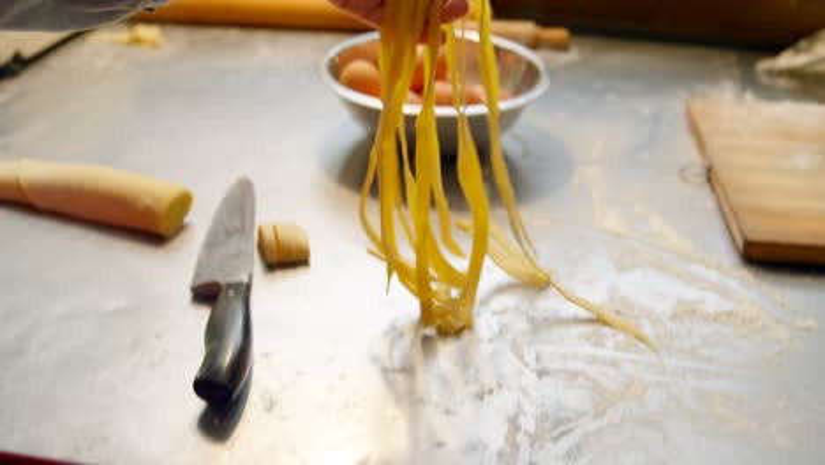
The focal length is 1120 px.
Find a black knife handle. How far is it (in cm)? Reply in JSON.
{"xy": [226, 346], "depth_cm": 83.6}
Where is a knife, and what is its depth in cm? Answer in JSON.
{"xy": [226, 296], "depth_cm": 89.5}
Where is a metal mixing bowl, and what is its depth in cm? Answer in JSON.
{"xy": [510, 74], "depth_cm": 125.6}
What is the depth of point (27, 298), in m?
0.94
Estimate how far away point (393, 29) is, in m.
0.86
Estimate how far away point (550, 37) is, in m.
1.50
